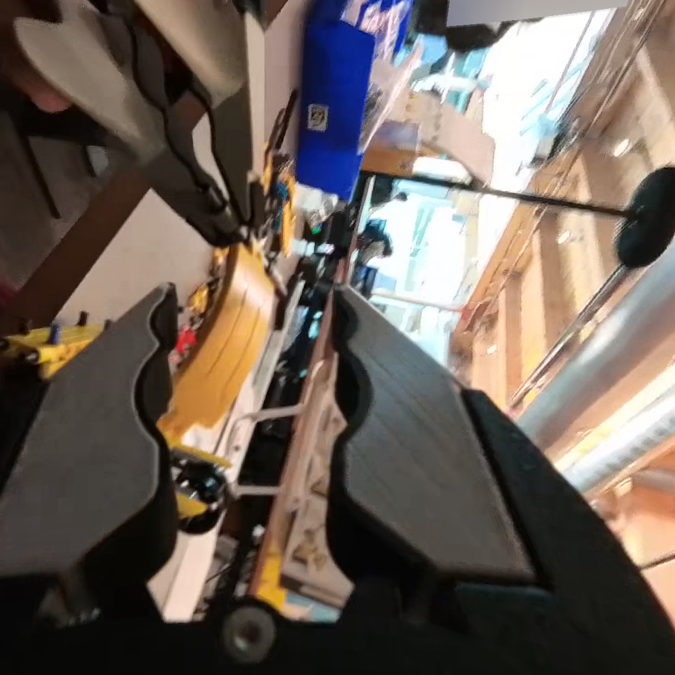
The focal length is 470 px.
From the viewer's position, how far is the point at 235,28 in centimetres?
14.3

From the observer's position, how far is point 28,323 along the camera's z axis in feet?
0.764

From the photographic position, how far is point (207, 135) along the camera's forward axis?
0.390 meters

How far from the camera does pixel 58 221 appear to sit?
126.5cm

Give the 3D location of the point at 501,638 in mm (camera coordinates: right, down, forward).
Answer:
(18, 35, 60)

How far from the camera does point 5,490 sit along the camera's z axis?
6.5cm

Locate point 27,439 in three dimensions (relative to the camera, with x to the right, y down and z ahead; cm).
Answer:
(-5.4, 1.8, 7.3)

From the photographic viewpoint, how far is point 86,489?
6.7cm

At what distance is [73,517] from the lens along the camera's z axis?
6.3 cm

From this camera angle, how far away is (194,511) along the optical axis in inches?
13.68

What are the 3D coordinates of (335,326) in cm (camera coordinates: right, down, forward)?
(-0.2, -0.3, 12.8)

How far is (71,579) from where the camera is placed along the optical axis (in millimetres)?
57
